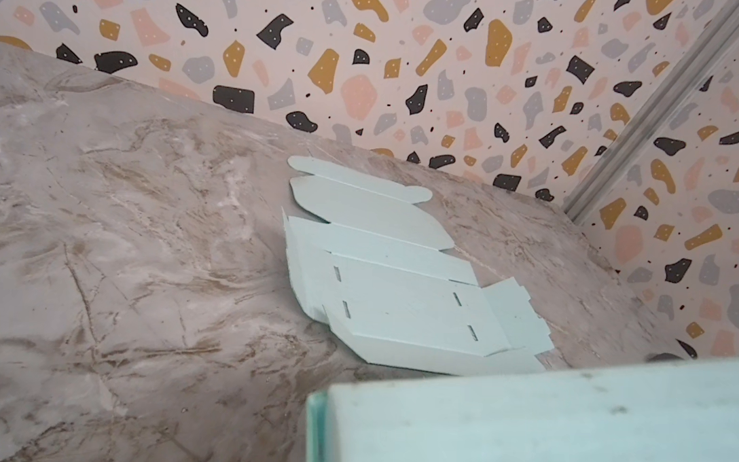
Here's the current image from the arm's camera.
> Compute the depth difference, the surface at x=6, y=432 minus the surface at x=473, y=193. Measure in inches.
Approximately -21.6 inches
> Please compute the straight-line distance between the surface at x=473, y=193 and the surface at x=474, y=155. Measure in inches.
Approximately 3.1 inches
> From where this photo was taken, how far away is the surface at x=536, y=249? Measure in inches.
Approximately 28.0 inches
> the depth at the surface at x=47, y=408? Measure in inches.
Approximately 9.1 inches
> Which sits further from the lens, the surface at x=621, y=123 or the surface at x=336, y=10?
The surface at x=621, y=123
